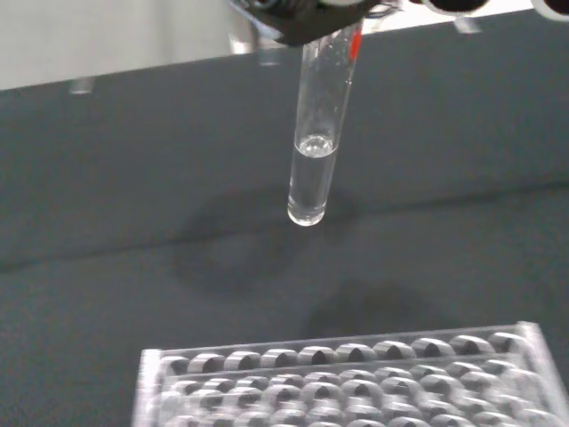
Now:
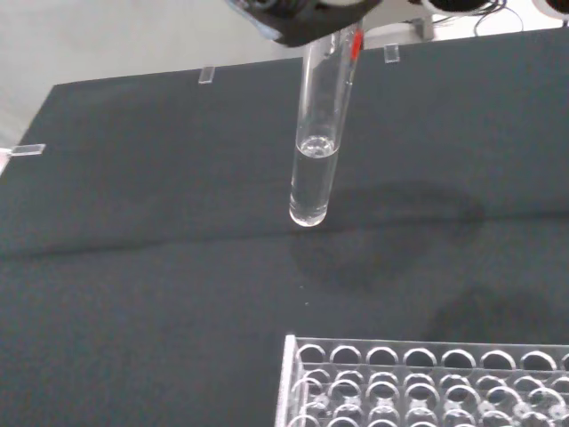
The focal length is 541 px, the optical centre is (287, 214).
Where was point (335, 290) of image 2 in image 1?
[211, 297]
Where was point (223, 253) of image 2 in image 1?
[96, 270]
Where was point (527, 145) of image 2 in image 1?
[398, 140]
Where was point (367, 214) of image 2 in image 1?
[246, 218]
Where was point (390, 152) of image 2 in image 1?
[270, 154]
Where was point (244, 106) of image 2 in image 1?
[124, 115]
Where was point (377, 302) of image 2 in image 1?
[252, 306]
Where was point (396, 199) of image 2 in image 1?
[274, 201]
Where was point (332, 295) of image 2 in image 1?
[208, 303]
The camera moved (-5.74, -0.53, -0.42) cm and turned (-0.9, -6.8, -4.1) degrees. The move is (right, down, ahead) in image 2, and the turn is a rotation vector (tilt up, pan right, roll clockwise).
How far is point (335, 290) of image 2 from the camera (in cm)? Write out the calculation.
In image 1: (211, 297)
Lens distortion: small
Corrected for the turn = (211, 297) rotated by (0.9, 6.8, 4.1) degrees = (270, 284)
Parallax in x = 270 - 335 = -65 px
Pixels from centre = 270 - 287 = -17 px
Depth = (focal length × move right - pixels from centre × move ahead) / parallax = (541 × (-5.74) - (-17) × (-0.42)) / (-65) = (-3105.34 - 7.14) / (-65) = -3112.48 / (-65) = 47.9 cm
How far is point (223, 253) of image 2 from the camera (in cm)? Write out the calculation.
In image 1: (96, 270)
Lens distortion: small
Corrected for the turn = (96, 270) rotated by (0.9, 6.8, 4.1) degrees = (163, 249)
Parallax in x = 163 - 223 = -60 px
Pixels from centre = 163 - 287 = -124 px
Depth = (focal length × move right - pixels from centre × move ahead) / parallax = (541 × (-5.74) - (-124) × (-0.42)) / (-60) = (-3105.34 - 52.08) / (-60) = -3157.42 / (-60) = 52.6 cm
